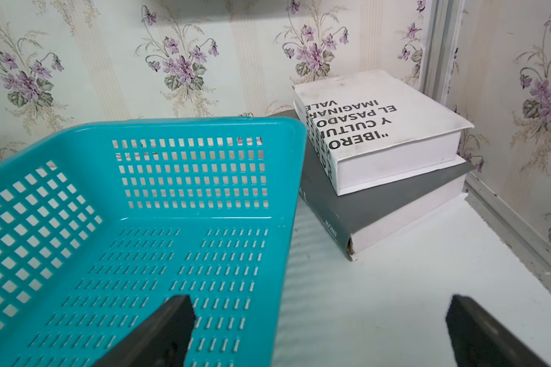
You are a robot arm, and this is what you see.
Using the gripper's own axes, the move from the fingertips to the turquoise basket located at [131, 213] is 8.5 in left, 4.3 in down and 7.5 in forward.
